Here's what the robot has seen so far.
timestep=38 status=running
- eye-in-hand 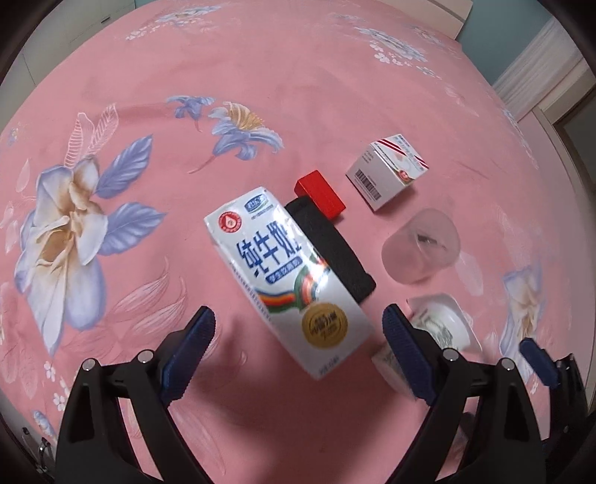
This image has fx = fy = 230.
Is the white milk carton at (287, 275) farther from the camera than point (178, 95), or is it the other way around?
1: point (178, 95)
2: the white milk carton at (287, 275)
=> 1
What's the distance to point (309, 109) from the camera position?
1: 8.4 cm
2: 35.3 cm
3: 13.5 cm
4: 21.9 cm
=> 4
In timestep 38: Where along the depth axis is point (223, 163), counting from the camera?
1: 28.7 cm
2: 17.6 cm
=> 2
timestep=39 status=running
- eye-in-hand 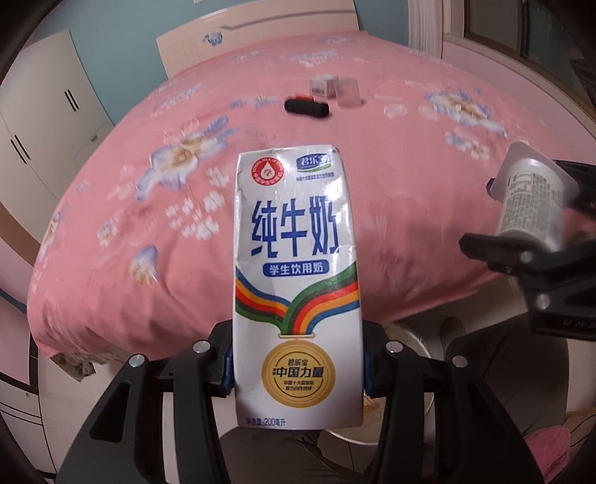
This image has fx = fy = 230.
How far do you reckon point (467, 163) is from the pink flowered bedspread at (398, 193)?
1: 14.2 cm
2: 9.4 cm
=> 1
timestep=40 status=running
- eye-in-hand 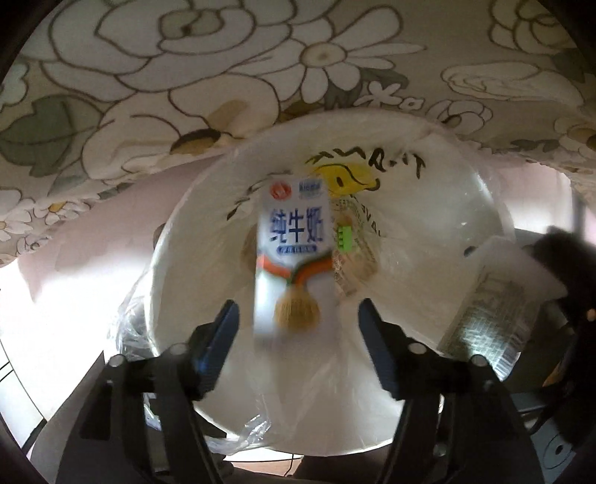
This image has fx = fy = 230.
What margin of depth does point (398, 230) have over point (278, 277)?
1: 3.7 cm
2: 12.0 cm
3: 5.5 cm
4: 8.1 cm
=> 2
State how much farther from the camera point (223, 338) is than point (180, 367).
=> 2.8 cm
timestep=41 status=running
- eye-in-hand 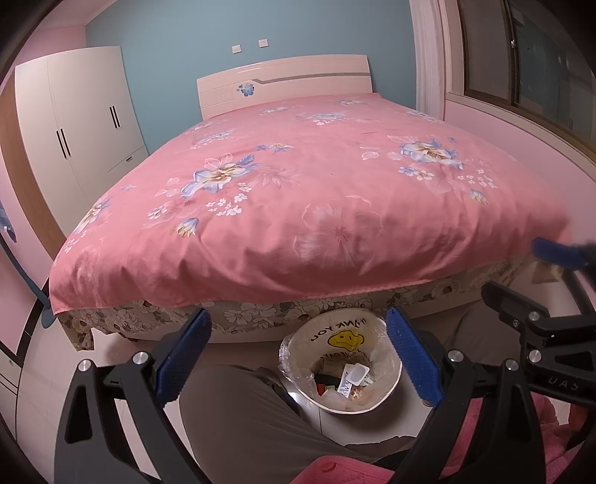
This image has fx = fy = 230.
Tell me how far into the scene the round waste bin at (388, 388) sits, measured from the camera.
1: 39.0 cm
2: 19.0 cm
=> 1
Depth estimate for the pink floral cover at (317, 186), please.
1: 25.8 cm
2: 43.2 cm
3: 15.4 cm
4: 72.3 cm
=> 2
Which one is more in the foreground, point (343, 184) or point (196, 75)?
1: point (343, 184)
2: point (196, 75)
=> 1
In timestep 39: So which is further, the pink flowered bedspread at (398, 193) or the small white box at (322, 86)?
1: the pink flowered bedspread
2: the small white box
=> 2
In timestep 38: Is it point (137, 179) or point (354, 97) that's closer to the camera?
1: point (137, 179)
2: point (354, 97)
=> 1
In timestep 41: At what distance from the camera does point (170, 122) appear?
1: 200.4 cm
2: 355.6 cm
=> 1
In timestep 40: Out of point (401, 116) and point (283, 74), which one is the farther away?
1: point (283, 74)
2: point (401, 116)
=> 2
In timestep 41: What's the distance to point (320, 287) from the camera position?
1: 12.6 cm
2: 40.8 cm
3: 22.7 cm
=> 2
